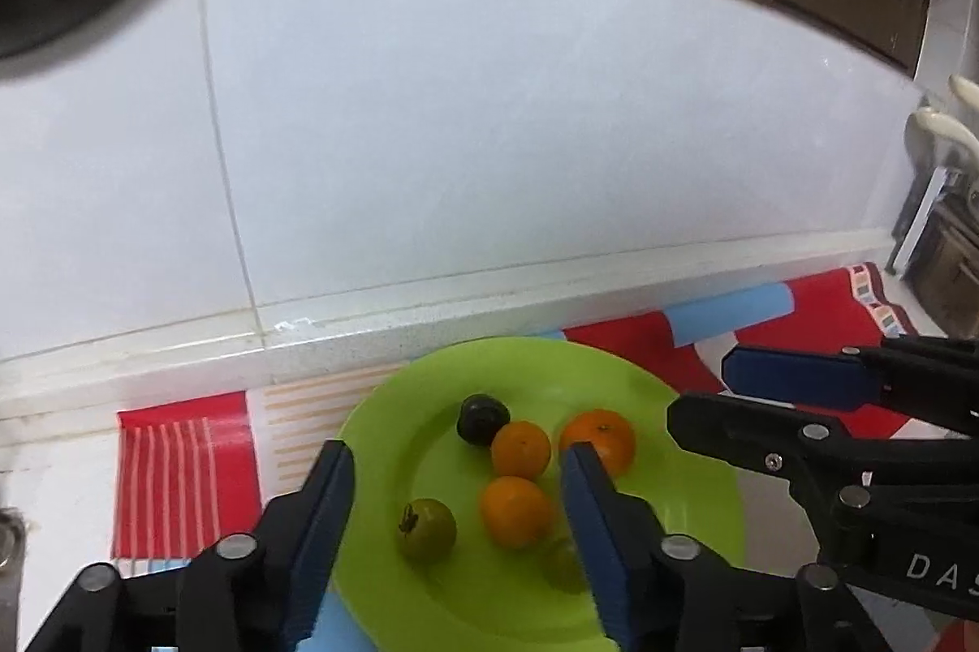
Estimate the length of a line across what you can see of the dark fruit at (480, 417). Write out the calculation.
Physical size ≈ 2.8 cm
Edge pixels: (463, 439), (496, 399)
Apparent size = sqrt((496 - 463)^2 + (439 - 399)^2) = 52 px
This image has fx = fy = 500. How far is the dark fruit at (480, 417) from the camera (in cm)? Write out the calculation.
Distance = focal length * physical size / apparent size = 500 * 2.8 / 52 = 26.9 cm
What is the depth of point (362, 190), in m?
0.245
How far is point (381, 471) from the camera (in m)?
0.246
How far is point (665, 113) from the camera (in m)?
0.266
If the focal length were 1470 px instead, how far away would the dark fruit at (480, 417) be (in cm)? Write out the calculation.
Distance = focal length * physical size / apparent size = 1470 * 2.8 / 52 = 79.2 cm
